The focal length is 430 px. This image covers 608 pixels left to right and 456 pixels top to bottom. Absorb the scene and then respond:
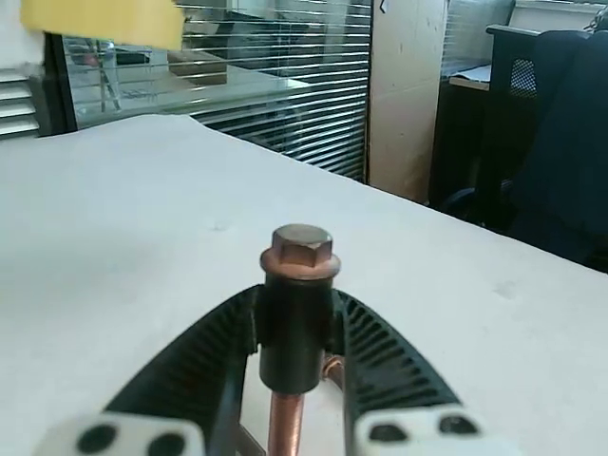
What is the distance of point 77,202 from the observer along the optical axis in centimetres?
44.5

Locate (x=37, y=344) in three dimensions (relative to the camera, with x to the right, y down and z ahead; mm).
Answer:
(-175, 73, 271)

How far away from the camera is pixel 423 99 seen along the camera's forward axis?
1.500 m

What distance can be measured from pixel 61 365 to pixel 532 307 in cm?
32.6

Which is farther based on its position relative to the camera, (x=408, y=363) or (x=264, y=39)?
(x=264, y=39)

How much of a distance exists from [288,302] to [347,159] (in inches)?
53.21

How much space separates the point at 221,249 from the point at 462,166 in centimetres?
151.3

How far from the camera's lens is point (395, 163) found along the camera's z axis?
5.093 feet

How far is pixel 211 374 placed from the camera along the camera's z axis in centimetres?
9.0

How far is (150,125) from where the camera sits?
27.52 inches

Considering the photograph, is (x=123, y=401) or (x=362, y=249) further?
(x=362, y=249)

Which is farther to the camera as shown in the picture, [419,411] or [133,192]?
[133,192]

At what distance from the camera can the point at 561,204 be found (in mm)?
583

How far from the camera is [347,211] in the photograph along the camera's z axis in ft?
1.530

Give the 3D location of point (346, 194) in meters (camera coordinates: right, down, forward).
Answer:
(0.038, -0.041, 0.509)

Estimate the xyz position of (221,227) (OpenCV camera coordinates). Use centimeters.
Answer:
(-9.1, -0.1, 42.3)

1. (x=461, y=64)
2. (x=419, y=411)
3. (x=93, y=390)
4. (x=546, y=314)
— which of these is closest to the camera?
(x=419, y=411)

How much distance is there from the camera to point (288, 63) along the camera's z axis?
3.617 ft

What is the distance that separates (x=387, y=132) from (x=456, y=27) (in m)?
0.461

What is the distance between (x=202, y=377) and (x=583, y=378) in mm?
265

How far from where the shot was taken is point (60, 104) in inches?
25.81

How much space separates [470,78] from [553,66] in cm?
101.5

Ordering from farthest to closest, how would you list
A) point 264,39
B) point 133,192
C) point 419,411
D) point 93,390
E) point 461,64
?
point 461,64 > point 264,39 > point 133,192 > point 93,390 > point 419,411
